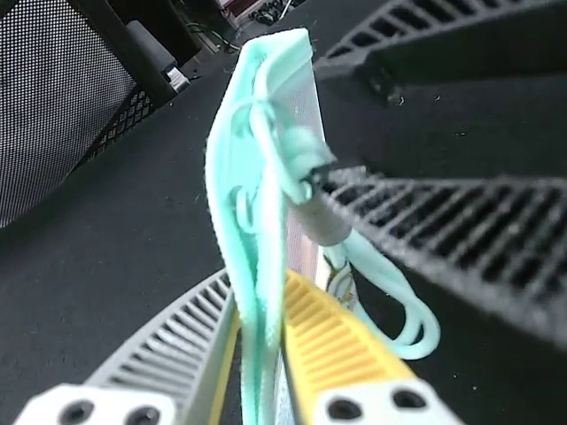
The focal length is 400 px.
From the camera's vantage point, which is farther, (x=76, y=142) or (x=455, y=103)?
(x=76, y=142)

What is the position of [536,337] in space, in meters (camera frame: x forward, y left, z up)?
(0.230, -0.150, -0.074)

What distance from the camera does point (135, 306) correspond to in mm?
318

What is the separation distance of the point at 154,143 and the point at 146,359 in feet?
1.043

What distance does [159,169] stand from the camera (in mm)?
362

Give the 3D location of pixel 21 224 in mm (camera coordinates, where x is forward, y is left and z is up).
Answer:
(392, 245, -17)

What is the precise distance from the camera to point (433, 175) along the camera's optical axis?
282 millimetres

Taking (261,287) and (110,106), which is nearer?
(261,287)

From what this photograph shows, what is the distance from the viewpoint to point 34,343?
337mm

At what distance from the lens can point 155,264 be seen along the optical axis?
327 mm

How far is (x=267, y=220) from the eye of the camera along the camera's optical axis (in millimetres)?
99

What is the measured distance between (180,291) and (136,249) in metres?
0.059

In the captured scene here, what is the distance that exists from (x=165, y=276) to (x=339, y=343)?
0.838 ft

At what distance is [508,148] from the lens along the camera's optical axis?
0.273m

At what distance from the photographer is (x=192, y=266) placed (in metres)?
0.315

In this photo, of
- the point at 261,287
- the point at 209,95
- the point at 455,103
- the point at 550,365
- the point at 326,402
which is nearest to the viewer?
the point at 326,402

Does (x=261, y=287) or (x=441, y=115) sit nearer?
(x=261, y=287)

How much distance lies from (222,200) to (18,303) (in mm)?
346

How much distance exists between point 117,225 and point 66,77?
0.949 ft

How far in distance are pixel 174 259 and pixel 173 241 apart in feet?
0.054

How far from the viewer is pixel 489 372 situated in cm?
23.1

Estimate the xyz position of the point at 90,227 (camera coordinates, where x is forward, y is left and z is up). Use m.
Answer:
(0.362, 0.164, -0.019)

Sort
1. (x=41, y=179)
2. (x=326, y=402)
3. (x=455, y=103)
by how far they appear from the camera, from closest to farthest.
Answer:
1. (x=326, y=402)
2. (x=455, y=103)
3. (x=41, y=179)
